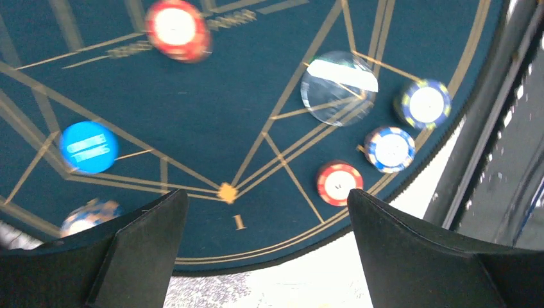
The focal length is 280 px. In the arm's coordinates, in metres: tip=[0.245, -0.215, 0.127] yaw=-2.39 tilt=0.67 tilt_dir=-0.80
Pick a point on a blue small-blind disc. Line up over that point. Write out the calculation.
Blue small-blind disc: pixel (89, 147)
Where the gripper would land: (272, 151)
Gap right in the image ≈ -0.174 m
Gap up in the image ≈ 0.004 m
Image right, in the arm's axes = (cos(yaw), sin(yaw)) = (cos(-2.39), sin(-2.39)) = (-0.731, -0.683)
Image up, in the arm's axes = (-sin(yaw), cos(yaw)) = (0.683, -0.731)
Move = gap right × image right + gap up × image up = -0.174 × (-0.731, -0.683) + 0.004 × (0.683, -0.731) = (0.130, 0.116) m
Goal = tip + move = (0.245, -0.215) + (0.130, 0.116) = (0.375, -0.099) m
Distance to move = √(0.130² + 0.116²) = 0.174 m
Lined up before moving (within 0.02 m)? 0.174 ≥ 0.02, so no
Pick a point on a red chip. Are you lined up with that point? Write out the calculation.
Red chip: pixel (178, 32)
Where the gripper would land: (272, 151)
Gap right in the image ≈ -0.073 m
Gap up in the image ≈ 0.099 m
Image right, in the arm's axes = (cos(yaw), sin(yaw)) = (cos(-2.39), sin(-2.39)) = (-0.731, -0.683)
Image up, in the arm's axes = (-sin(yaw), cos(yaw)) = (0.683, -0.731)
Move = gap right × image right + gap up × image up = -0.073 × (-0.731, -0.683) + 0.099 × (0.683, -0.731) = (0.121, -0.023) m
Goal = tip + move = (0.245, -0.215) + (0.121, -0.023) = (0.366, -0.238) m
Distance to move = √(0.121² + (-0.023)²) = 0.123 m
Lined up (within 0.02 m)? 0.123 ≥ 0.02, so no
